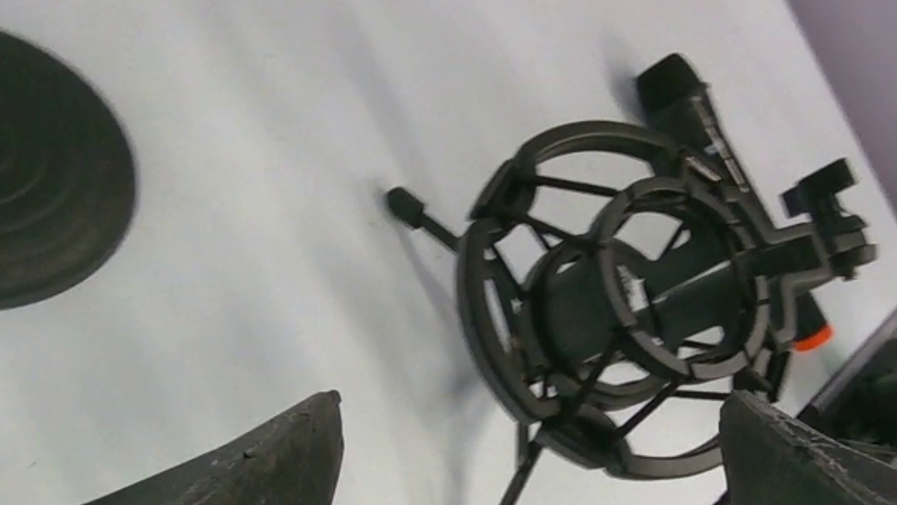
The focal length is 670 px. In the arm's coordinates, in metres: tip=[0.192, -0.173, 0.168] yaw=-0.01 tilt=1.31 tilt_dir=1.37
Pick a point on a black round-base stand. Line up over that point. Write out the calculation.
Black round-base stand: at (3, 160)
Going straight down, the gripper lands at: (516, 410)
Offset right in the image ≈ -0.122 m
Offset up in the image ≈ 0.102 m
Image right, in the arm's axes = (cos(yaw), sin(yaw)) = (cos(-0.01), sin(-0.01)) = (1.000, -0.010)
Image up, in the arm's axes = (-sin(yaw), cos(yaw)) = (0.010, 1.000)
Move = offset right × image right + offset up × image up = -0.122 × (1.000, -0.010) + 0.102 × (0.010, 1.000) = (-0.121, 0.103) m
Target = tip + move = (0.192, -0.173) + (-0.121, 0.103) = (0.071, -0.070) m
Distance to move = √((-0.121)² + 0.103²) = 0.159 m
Lined up before moving (within 0.02 m)? 0.159 ≥ 0.02, so no
